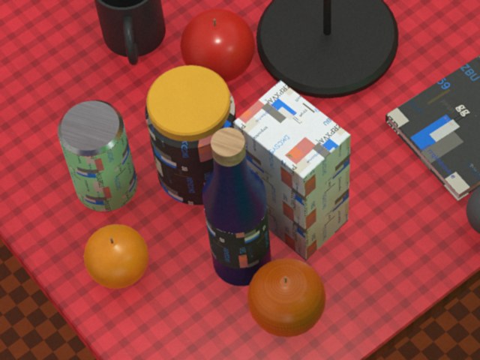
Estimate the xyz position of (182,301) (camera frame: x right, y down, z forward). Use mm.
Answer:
(-58, 123, 1396)

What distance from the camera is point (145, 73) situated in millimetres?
1539

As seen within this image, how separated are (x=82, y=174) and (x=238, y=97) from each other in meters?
0.22

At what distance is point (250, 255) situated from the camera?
1.35m

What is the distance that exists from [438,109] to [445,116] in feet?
0.04

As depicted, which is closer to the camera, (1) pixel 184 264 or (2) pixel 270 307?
(2) pixel 270 307

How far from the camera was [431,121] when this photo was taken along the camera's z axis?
1470mm

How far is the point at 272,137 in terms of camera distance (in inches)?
50.73

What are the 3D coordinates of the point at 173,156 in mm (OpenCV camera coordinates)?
(-66, -23, 1365)

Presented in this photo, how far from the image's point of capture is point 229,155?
47.61 inches

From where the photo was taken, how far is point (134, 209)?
145.3 cm

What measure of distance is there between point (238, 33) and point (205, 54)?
43 millimetres

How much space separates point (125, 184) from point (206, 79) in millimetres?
148

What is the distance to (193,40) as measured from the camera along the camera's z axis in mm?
1475

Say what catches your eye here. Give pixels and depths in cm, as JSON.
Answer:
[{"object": "mug", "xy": [131, 26], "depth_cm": 147.9}, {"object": "jar", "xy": [187, 127], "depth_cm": 133.3}]

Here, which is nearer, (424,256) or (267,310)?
(267,310)

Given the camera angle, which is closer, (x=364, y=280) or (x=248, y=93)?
(x=364, y=280)

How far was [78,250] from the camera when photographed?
1.43 meters
